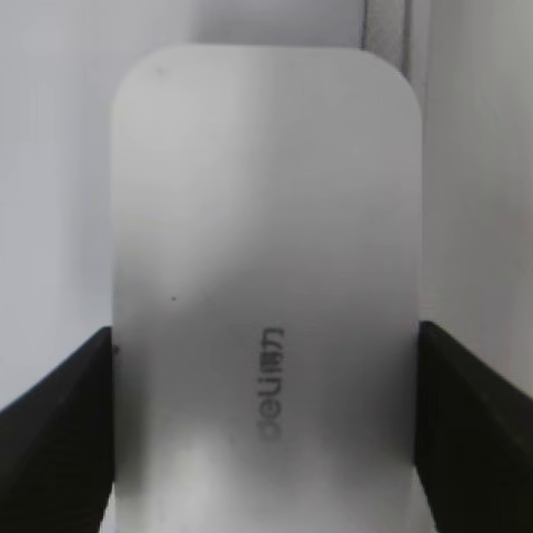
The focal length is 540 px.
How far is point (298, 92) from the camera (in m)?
0.11
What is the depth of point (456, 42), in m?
0.16
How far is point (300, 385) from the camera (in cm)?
10.9
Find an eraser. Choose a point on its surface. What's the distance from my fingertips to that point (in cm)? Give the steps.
Where the fingertips would meet: pixel (266, 360), depth ≈ 12.1 cm
Eraser: pixel (262, 223), depth ≈ 10.9 cm
Forward = object depth − fingertip depth = 10.9 − 12.1 = -1.2 cm
Right of the fingertips ≈ -0.1 cm
Down from the fingertips ≈ -3.0 cm
Straight-line distance = √(forward² + right² + down²) = √((-1.2)² + (-0.1)² + (-3.0)²) = 3.2 cm
